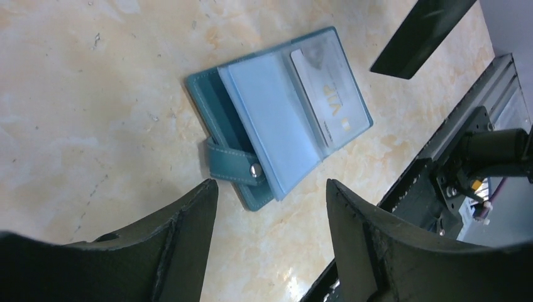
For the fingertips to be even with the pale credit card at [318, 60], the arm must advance 125 mm.
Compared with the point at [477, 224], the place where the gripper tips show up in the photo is higher.
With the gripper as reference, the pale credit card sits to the right.
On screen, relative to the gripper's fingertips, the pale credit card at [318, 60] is higher.
